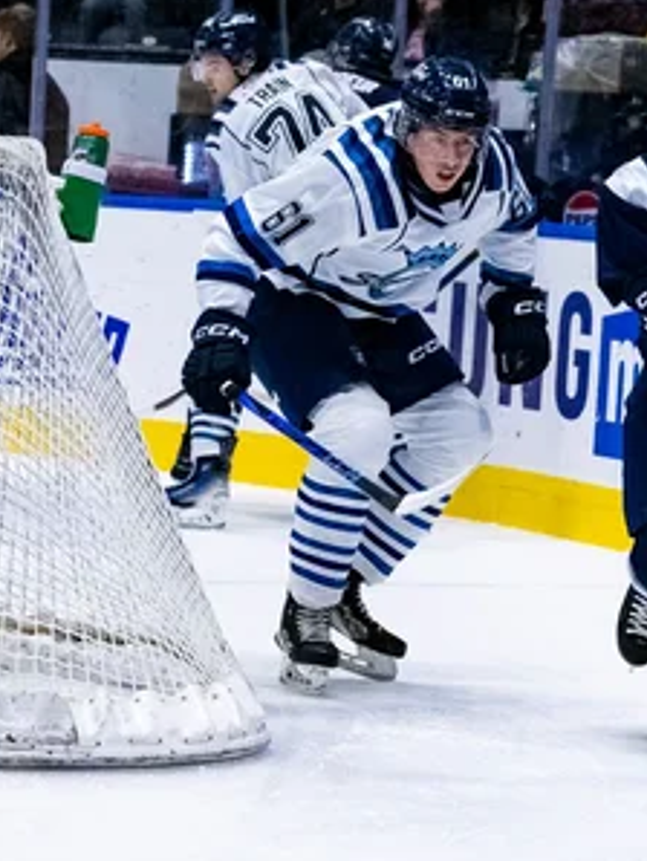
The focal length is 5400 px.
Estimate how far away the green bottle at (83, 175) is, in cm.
1000.8
